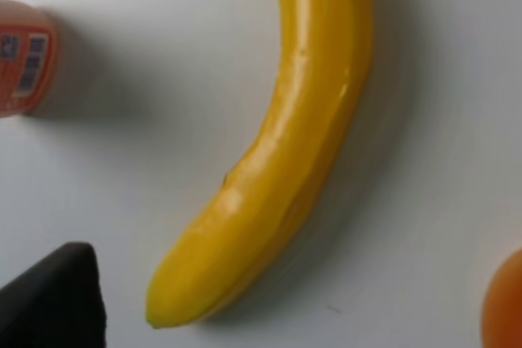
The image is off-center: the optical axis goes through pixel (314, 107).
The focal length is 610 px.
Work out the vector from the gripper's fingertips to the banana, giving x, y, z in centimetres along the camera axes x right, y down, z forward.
(-2.3, 0.3, 10.0)

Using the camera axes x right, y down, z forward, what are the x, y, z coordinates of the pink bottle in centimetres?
(-11.8, -3.0, 25.1)

